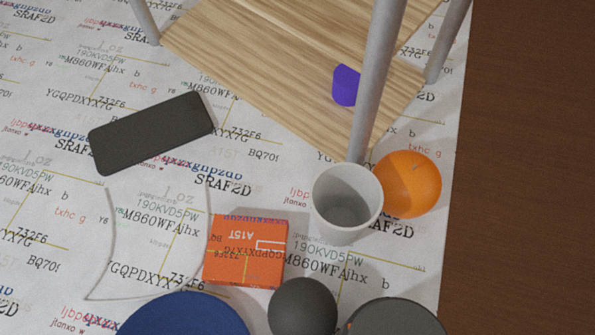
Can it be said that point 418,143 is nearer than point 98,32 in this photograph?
Yes

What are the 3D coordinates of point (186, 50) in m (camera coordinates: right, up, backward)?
(-0.159, 0.167, -0.560)

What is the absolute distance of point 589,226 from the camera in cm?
121.2

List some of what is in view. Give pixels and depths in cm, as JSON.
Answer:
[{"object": "phone", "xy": [149, 133], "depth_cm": 49.7}, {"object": "box", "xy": [246, 252], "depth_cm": 40.7}, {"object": "cup", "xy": [344, 202], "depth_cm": 44.0}, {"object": "ball", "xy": [302, 308], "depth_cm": 34.1}]

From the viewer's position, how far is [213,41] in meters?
0.567

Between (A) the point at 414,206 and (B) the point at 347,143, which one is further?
(B) the point at 347,143

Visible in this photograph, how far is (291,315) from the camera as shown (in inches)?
13.43

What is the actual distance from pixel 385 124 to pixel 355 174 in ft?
0.438

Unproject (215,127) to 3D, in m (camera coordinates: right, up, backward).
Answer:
(-0.106, 0.052, -0.509)

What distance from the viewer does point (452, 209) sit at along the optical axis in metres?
1.249

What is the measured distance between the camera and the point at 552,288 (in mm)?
1133

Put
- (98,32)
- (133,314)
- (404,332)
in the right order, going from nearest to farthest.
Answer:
(404,332) < (133,314) < (98,32)

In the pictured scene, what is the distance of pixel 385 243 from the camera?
0.434 metres

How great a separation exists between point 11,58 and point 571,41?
182.5 centimetres

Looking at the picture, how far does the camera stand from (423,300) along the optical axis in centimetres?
40.6

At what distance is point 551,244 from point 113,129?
125.0 centimetres

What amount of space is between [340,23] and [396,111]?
0.636ft

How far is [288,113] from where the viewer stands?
50.6 cm
